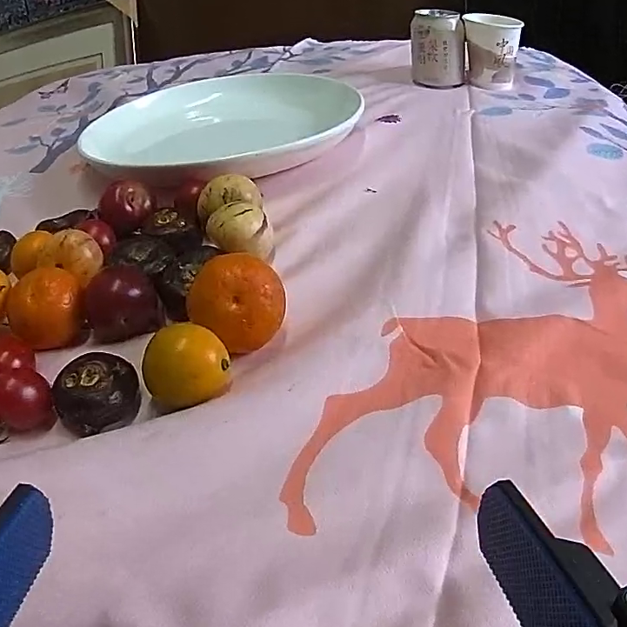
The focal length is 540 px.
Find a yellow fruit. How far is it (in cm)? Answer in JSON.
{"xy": [183, 359], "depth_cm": 22.3}
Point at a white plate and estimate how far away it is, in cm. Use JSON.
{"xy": [236, 123], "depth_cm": 49.4}
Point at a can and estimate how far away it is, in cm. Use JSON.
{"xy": [435, 33], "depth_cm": 51.3}
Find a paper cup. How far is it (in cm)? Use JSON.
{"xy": [492, 37], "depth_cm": 49.0}
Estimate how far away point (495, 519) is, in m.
0.102
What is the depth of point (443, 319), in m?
0.255
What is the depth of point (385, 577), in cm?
15.8
